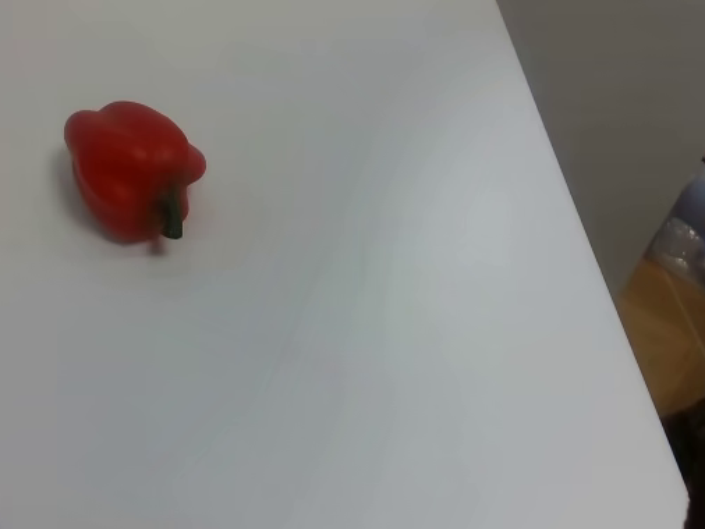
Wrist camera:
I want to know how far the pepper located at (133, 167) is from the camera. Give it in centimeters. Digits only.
39.6
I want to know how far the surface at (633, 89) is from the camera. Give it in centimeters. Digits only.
89.1
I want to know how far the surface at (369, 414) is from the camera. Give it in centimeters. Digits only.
37.1
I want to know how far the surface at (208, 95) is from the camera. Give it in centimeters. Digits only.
50.4
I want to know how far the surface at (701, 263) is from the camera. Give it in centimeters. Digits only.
138.2
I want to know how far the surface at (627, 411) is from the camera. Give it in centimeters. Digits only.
37.8
